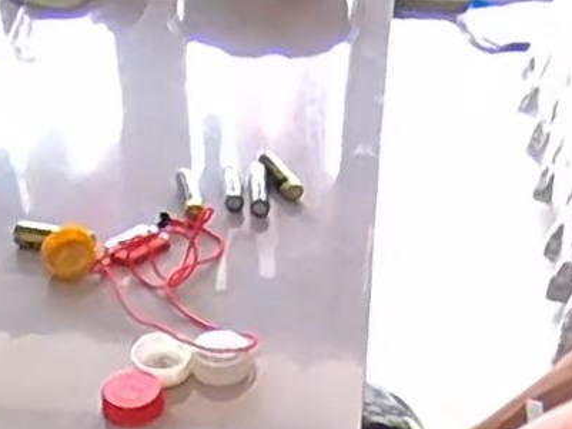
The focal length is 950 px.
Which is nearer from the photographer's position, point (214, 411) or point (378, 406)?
point (214, 411)

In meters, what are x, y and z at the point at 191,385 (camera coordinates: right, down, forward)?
(-0.049, 0.089, 0.487)

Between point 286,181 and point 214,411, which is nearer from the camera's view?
point 214,411

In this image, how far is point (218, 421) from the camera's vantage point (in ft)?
1.562

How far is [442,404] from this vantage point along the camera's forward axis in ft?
5.424

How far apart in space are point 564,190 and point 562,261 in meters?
0.113

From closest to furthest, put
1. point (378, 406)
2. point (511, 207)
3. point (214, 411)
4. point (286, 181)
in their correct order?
1. point (214, 411)
2. point (286, 181)
3. point (378, 406)
4. point (511, 207)

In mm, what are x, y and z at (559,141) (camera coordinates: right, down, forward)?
(415, -108, 1448)

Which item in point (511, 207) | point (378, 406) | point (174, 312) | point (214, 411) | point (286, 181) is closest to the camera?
point (214, 411)

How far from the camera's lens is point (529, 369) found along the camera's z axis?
53.59 inches

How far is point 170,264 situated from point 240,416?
0.406ft

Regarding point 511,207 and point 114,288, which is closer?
point 114,288

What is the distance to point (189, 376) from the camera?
48.8cm

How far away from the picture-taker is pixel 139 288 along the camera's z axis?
547mm

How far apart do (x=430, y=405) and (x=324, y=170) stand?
35.33 inches

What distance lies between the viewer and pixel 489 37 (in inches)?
86.31

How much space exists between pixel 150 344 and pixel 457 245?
140.8 cm

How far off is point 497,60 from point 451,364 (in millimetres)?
786

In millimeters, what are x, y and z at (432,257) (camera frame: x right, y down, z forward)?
(304, 89, 1960)

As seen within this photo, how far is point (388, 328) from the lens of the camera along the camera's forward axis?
2054 millimetres

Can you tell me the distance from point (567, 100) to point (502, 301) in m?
0.355

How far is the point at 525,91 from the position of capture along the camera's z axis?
1676mm

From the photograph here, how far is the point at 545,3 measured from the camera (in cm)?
205.6
